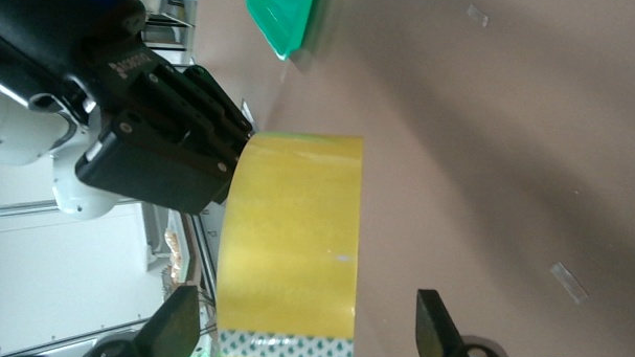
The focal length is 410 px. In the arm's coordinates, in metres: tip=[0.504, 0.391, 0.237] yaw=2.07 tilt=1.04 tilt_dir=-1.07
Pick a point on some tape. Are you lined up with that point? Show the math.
Tape: pixel (293, 251)
Where the gripper would land, going straight down: (310, 300)
Gap right in the picture ≈ 0.011 m, ignoring height (the point only appears left of the landing spot because of the viewpoint)
Gap up in the picture ≈ 0.027 m
Picture right, in the arm's axes = (cos(yaw), sin(yaw)) = (cos(2.07), sin(2.07)) = (-0.479, 0.878)
Picture up, in the arm's axes = (-sin(yaw), cos(yaw)) = (-0.878, -0.479)
Move = gap right × picture right + gap up × picture up = 0.011 × (-0.479, 0.878) + 0.027 × (-0.878, -0.479) = (-0.029, -0.003) m
Target = tip + move = (0.504, 0.391) + (-0.029, -0.003) = (0.475, 0.388) m
Length of the move = √((-0.029)² + (-0.003)²) = 0.029 m
Lined up (within 0.02 m)? 0.029 ≥ 0.02, so no
